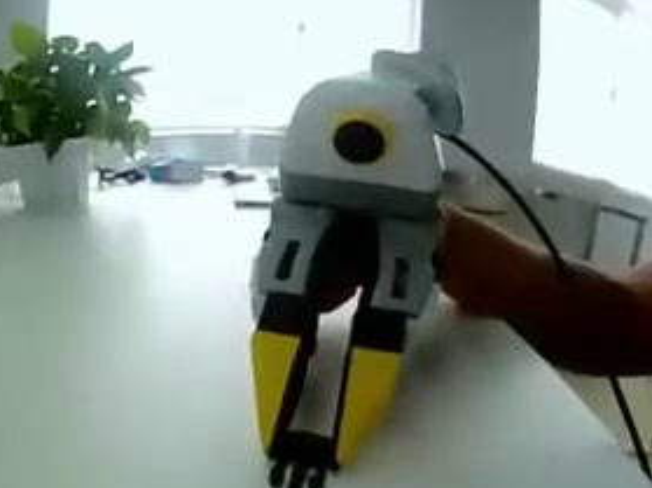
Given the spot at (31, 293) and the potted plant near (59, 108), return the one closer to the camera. The spot at (31, 293), I think.
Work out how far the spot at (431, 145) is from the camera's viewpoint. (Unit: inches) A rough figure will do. The camera is 9 inches from the spot at (431, 145).
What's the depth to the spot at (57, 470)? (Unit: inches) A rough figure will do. Roughly 6 inches from the viewpoint.
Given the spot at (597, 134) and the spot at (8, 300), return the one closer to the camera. The spot at (8, 300), by the look of it.
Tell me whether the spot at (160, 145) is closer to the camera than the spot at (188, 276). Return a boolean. False
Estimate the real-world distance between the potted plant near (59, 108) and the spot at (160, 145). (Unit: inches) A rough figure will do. About 63 inches, straight-line.
